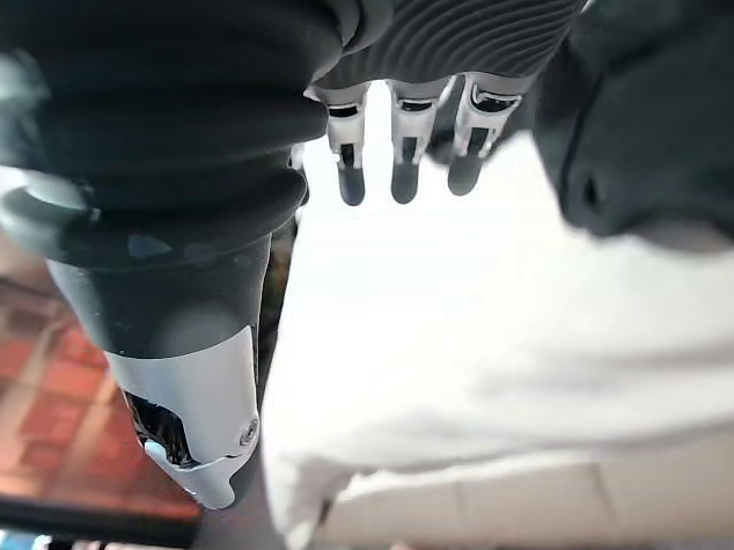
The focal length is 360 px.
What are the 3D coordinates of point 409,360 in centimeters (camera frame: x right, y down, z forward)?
(5.6, 11.5, 49.3)

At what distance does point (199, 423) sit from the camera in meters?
0.07

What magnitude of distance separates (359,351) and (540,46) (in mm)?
517

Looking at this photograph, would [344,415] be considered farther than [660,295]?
Yes

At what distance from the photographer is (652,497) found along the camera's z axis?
15.18 inches

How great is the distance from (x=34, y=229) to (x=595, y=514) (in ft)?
1.83

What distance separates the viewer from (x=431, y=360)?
0.47m

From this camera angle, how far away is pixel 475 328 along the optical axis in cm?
43.0

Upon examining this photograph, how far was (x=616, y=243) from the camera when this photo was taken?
1.109 feet

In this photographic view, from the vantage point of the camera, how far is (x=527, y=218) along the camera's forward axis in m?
0.41

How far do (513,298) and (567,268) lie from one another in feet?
0.20

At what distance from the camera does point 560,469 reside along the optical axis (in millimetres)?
457

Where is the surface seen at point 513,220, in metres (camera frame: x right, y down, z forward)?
(0.162, -0.061, 0.423)

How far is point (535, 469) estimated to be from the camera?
47.9 cm

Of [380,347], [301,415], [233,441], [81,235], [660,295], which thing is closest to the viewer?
[81,235]

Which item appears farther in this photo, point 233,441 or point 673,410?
point 673,410

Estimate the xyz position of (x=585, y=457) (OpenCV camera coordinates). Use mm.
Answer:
(255, 214, 436)

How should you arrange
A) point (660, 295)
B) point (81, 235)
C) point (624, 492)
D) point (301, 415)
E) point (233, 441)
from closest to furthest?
1. point (81, 235)
2. point (233, 441)
3. point (660, 295)
4. point (624, 492)
5. point (301, 415)

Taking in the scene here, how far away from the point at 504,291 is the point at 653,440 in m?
0.20

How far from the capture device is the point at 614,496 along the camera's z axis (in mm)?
411

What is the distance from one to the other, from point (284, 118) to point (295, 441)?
0.73 meters

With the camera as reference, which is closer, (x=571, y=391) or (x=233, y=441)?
(x=233, y=441)

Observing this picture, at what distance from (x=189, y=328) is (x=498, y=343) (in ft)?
1.30
